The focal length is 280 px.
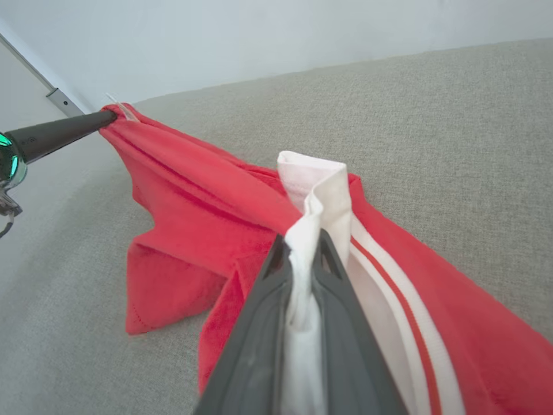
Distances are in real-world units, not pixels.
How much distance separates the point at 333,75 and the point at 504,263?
265 mm

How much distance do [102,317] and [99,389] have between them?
4.9cm

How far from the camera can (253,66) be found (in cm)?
56.9

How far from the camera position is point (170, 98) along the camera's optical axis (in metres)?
0.48

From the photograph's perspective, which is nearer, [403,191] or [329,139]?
[403,191]

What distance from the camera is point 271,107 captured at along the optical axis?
30.6 cm

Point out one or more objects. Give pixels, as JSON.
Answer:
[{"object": "garment", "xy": [197, 190]}]

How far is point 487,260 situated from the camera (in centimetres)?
12.7

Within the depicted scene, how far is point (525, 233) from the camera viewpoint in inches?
4.94

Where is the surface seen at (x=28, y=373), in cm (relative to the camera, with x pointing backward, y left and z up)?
(-24.1, 20.0, -13.4)

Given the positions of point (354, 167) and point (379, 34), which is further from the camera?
point (379, 34)

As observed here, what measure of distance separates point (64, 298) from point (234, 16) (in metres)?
0.49

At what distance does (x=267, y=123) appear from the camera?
0.28 metres

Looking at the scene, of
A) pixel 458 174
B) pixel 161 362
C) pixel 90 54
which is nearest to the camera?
pixel 458 174

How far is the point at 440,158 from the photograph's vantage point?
0.17 meters

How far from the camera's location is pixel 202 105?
1.274ft

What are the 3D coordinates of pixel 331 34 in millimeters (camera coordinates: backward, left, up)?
(-450, -89, 282)

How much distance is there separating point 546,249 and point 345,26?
1.433ft
